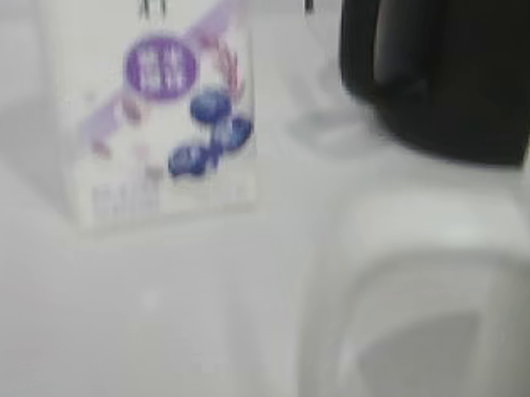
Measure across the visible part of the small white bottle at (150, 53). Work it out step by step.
Actual size ≈ 5.1 cm
Edges: (49, 60), (249, 47)
Apparent size = √((249 − 49)² + (60 − 47)²) = 200 px
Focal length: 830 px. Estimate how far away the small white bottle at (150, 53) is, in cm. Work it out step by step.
Depth = focal length × actual size / apparent size = 830 × 5.1 / 200 = 21.2 cm
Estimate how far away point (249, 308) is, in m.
0.210
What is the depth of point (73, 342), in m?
0.196
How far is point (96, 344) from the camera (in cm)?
19.6
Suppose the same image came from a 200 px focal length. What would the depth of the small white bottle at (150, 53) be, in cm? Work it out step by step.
Depth = focal length × actual size / apparent size = 200 × 5.1 / 200 = 5.1 cm
